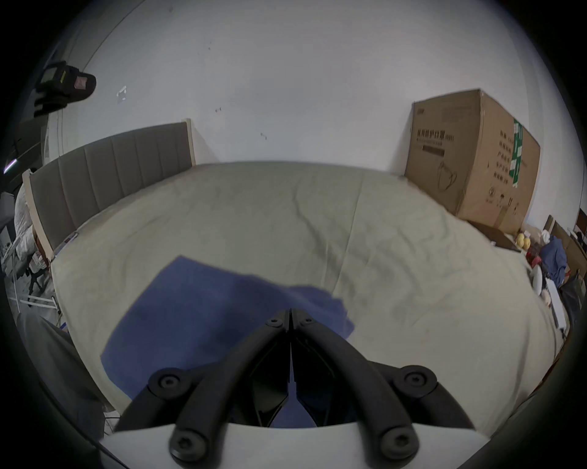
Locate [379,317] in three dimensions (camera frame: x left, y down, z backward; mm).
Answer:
(-103, 98, -177)

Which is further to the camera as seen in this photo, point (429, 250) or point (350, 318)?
point (429, 250)

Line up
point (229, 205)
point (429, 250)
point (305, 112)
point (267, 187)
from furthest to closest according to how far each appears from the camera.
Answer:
1. point (305, 112)
2. point (267, 187)
3. point (229, 205)
4. point (429, 250)

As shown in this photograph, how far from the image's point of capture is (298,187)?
55.4cm

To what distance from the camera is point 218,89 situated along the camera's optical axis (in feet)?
2.731

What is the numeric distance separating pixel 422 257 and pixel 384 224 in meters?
0.121

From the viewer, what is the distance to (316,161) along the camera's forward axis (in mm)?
1025

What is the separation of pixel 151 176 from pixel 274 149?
2.597 feet

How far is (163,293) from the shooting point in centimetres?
18.9

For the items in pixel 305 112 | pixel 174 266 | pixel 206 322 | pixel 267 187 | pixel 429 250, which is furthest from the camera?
pixel 305 112

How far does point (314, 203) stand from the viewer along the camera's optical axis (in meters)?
0.445

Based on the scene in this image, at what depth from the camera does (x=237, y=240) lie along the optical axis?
0.305 m

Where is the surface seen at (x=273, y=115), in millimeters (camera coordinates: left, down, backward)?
(124, -737, -909)

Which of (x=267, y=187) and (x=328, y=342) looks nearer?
(x=328, y=342)

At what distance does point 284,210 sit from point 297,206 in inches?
1.73

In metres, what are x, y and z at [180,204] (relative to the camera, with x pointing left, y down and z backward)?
(0.347, -0.095, -0.455)

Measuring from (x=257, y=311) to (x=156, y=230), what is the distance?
341 millimetres

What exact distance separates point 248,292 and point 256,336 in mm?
136

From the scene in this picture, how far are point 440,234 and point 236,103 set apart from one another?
1.262 metres

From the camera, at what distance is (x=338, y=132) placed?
903 millimetres

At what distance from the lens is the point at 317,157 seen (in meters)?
1.009

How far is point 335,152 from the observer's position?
0.970m

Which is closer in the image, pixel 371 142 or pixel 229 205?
pixel 229 205
